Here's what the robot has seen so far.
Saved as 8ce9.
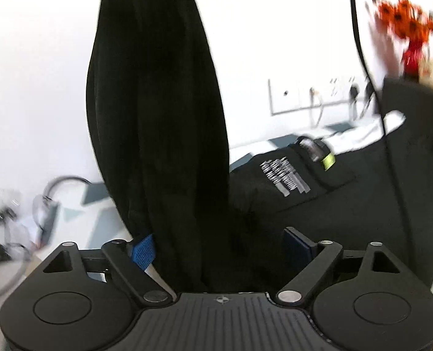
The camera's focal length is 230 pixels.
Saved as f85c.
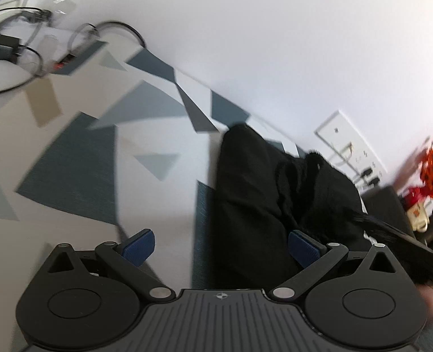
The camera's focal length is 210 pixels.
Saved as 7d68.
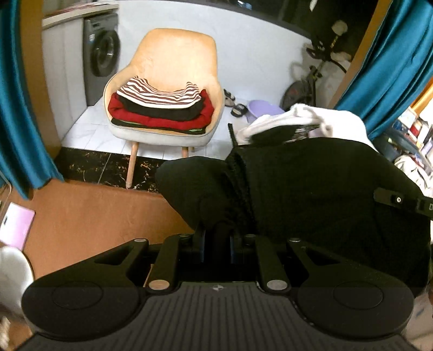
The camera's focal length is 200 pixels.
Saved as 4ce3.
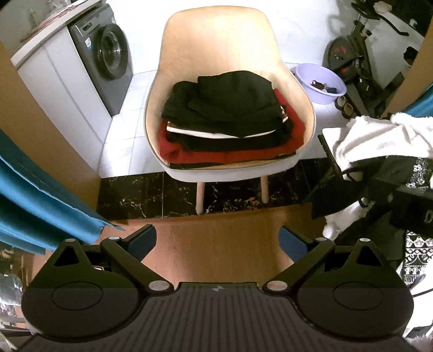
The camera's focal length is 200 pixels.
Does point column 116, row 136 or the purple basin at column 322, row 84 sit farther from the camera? purple basin at column 322, row 84
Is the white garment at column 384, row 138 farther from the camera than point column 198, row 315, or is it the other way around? white garment at column 384, row 138
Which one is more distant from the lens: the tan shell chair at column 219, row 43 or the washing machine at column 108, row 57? washing machine
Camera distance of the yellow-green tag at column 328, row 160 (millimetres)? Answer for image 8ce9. 338
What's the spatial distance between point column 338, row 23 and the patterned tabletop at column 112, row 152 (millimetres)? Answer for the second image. 508
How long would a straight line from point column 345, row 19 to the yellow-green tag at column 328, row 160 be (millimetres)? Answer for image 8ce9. 479
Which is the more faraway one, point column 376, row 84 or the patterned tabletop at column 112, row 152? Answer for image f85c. point column 376, row 84
